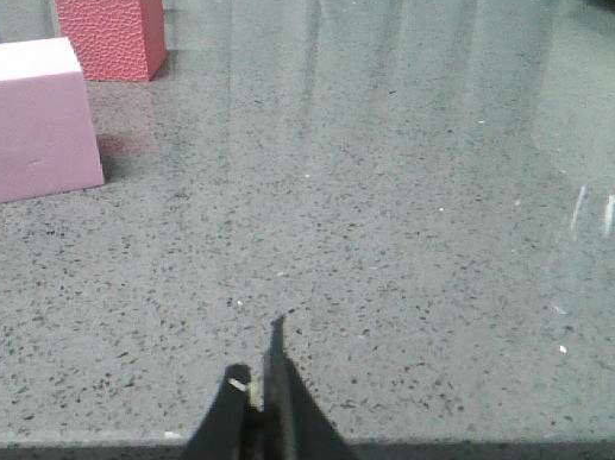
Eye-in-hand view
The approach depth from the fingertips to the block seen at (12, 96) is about 17.2 centimeters.
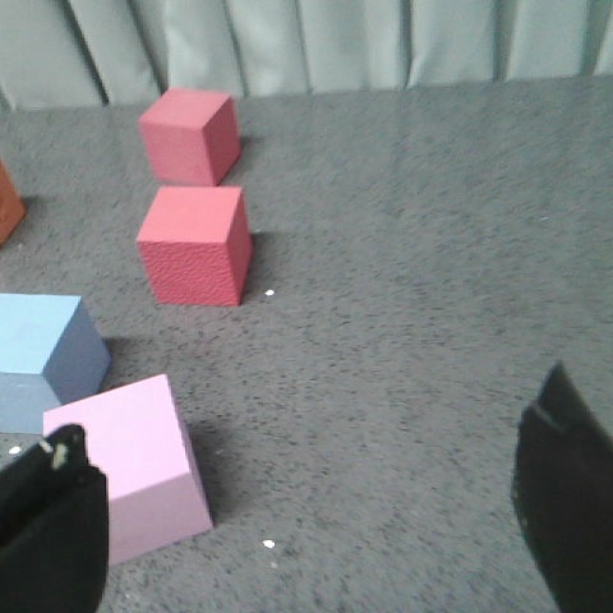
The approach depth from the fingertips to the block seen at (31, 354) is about 21.2 centimeters.
